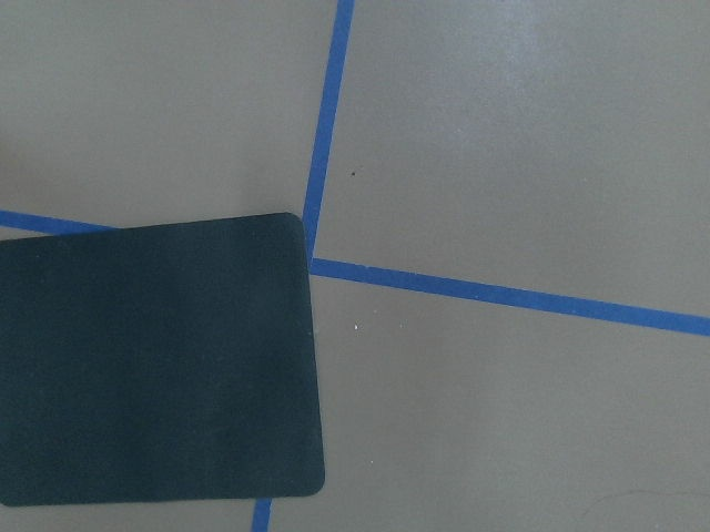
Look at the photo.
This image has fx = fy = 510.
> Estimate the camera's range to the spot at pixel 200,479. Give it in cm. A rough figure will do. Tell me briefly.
The estimated depth of the spot at pixel 200,479 from the camera is 30 centimetres.
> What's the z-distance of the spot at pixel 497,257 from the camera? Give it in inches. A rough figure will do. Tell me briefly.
The spot at pixel 497,257 lies at roughly 11 inches from the camera.
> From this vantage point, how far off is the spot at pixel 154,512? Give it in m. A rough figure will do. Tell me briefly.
The z-distance from the camera to the spot at pixel 154,512 is 0.30 metres.
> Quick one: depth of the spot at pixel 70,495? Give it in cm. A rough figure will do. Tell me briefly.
Along the camera's viewing axis, the spot at pixel 70,495 is 31 centimetres out.
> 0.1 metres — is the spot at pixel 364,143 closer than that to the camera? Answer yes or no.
no
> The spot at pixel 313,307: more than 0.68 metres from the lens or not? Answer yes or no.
no
